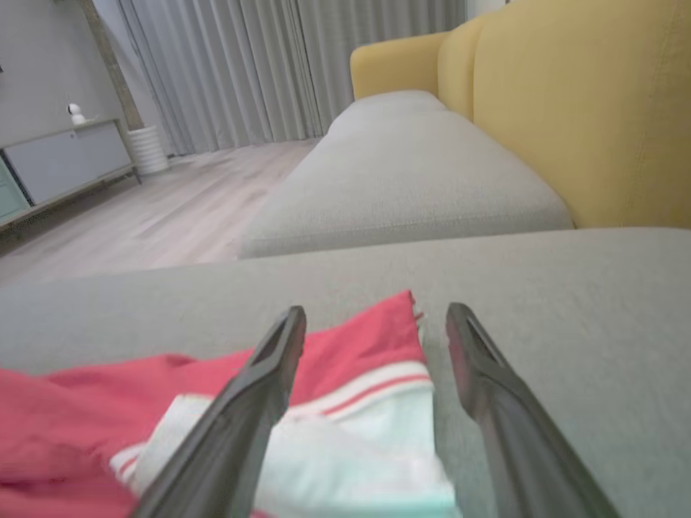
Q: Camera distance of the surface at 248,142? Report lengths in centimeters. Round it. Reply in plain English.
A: The surface at 248,142 is at a depth of 371cm.
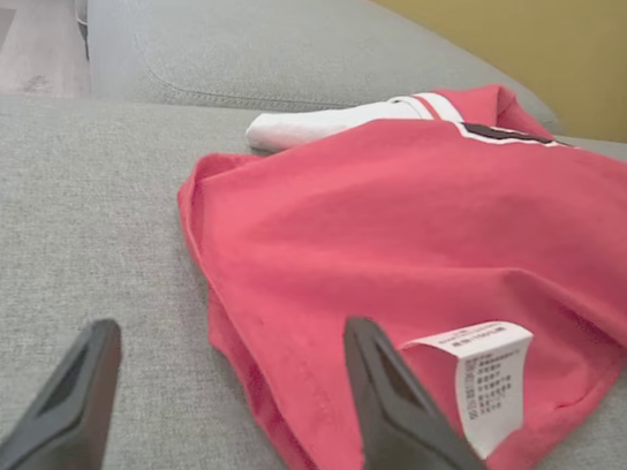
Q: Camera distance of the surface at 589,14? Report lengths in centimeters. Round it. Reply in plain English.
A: The surface at 589,14 is at a depth of 82cm.
